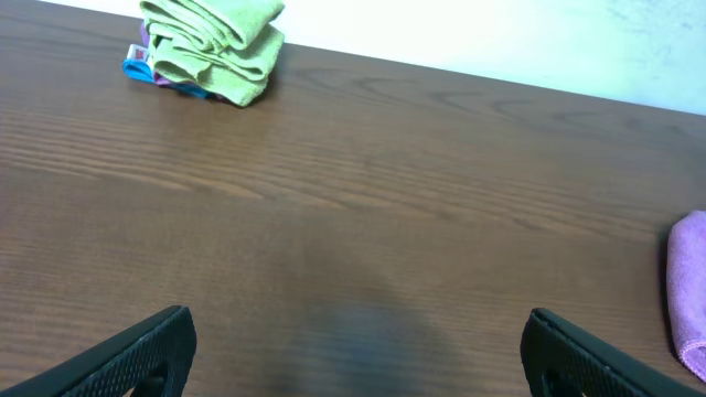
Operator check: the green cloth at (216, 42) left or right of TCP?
left
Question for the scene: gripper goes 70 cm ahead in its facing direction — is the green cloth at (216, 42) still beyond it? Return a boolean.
false
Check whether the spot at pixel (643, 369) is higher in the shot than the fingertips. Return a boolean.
false
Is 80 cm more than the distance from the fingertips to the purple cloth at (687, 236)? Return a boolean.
true
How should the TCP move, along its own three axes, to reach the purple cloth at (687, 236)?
33.2 cm right, 11.7 cm down and 23.2 cm forward
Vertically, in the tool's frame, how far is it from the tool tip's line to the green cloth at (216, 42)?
5.6 cm up
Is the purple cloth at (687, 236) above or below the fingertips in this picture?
above
